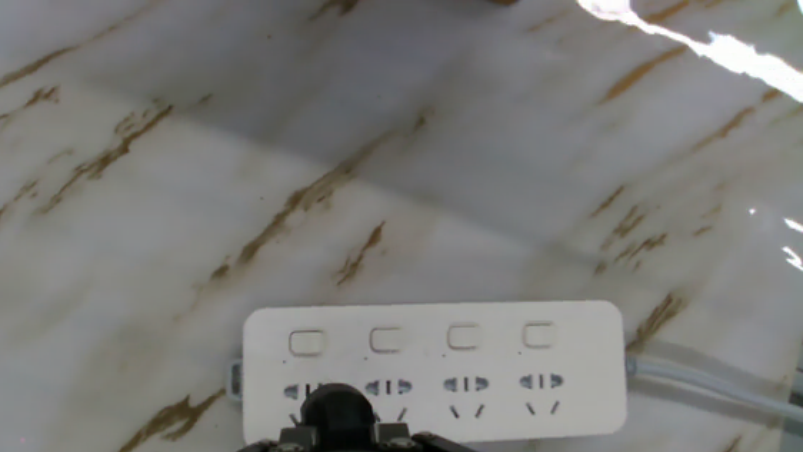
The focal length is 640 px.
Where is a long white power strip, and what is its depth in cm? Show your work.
Pixel: (490, 371)
Edges: (244, 376), (625, 369)
Apparent span = √((625 − 244)² + (376 − 369)²) = 381 px
Real span ≈ 20.6 cm
Distance = focal length × real span ÷ apparent span = 640 × 20.6 ÷ 381 = 34.6 cm
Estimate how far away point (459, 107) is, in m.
0.38
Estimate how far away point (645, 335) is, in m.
0.39
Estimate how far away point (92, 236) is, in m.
0.34
